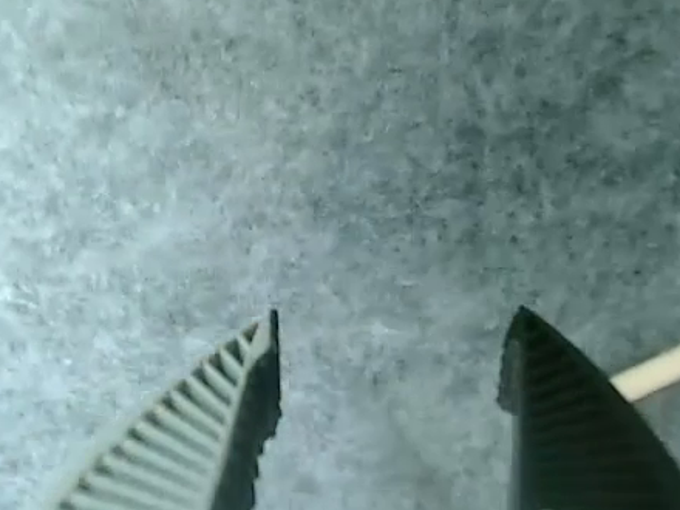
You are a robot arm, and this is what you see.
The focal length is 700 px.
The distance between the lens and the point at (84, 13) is 147mm.
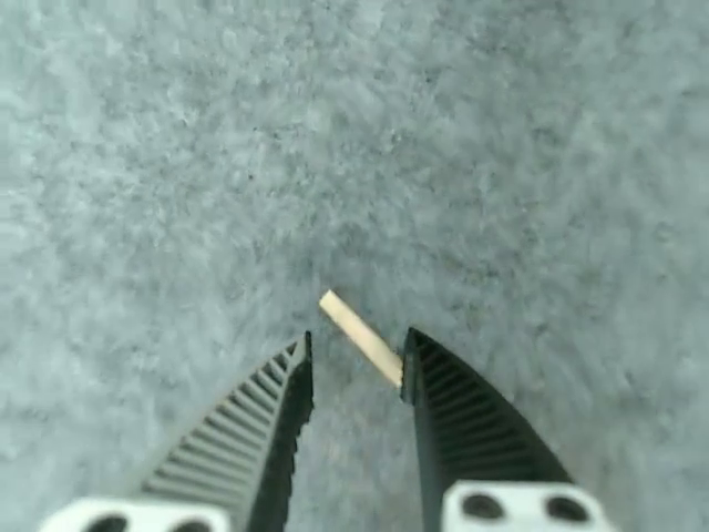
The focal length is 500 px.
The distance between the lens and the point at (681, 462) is 143mm.
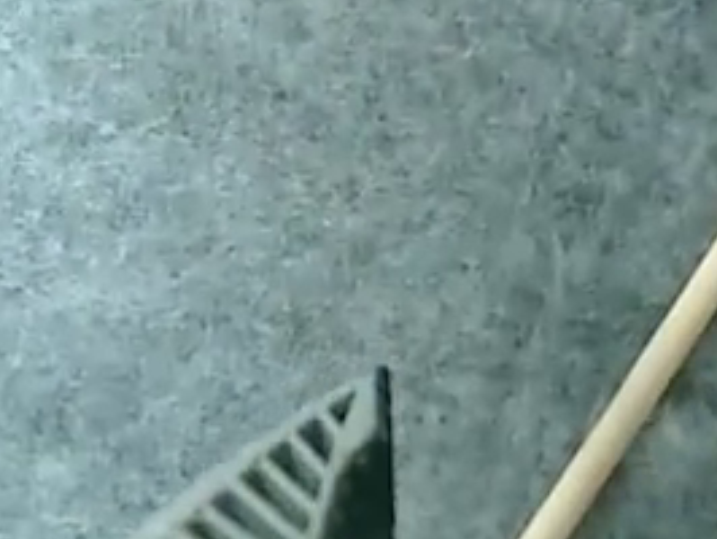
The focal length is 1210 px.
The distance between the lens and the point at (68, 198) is 205mm.
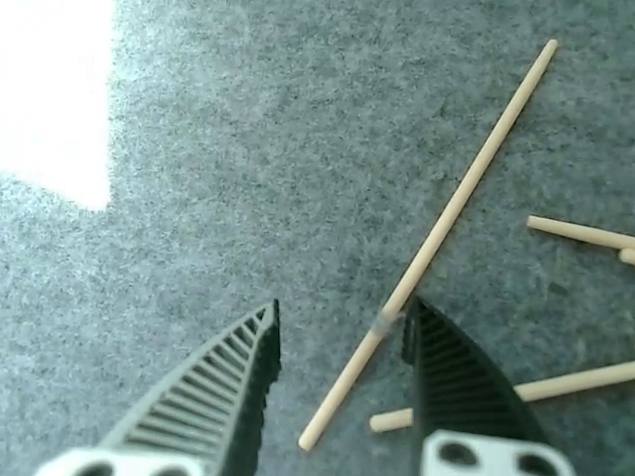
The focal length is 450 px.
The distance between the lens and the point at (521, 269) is 174mm.
